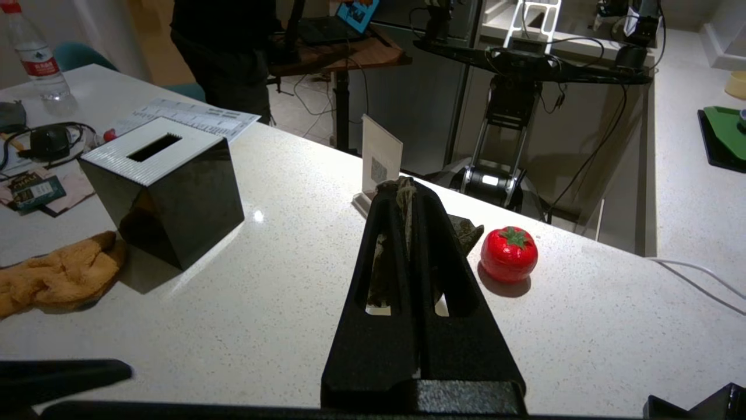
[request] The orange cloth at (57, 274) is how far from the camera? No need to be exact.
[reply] ~49 cm
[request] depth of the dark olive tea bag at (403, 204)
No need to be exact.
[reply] ~12 cm
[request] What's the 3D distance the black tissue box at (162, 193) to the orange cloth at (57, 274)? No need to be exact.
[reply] ~18 cm
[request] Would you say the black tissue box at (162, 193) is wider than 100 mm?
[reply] yep
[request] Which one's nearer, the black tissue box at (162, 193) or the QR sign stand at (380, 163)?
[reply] the black tissue box
